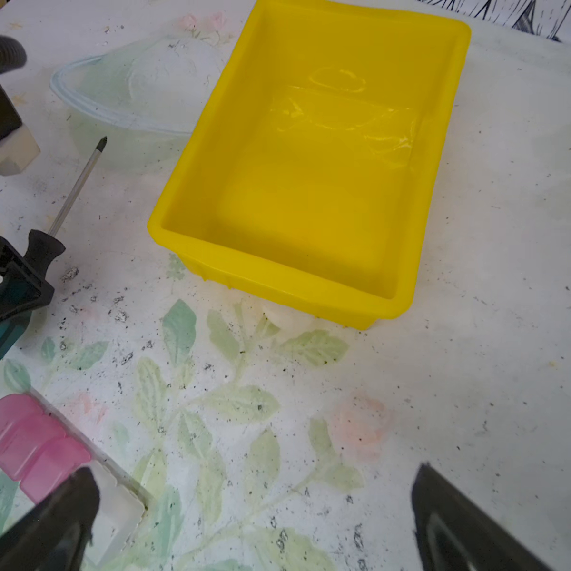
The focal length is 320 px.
Vertically, in the gripper's view, how far is the screwdriver at (42, 250) from the jaws' center line in cm? Leave out the unit. Use signs: + is down. Answer: -0.2
Do I correct left or right to get aligned with the screwdriver at (42, 250)? Answer: left
What forward advance puts the fingertips level with the screwdriver at (42, 250) in cm? Leave out the unit. Answer: 19.4
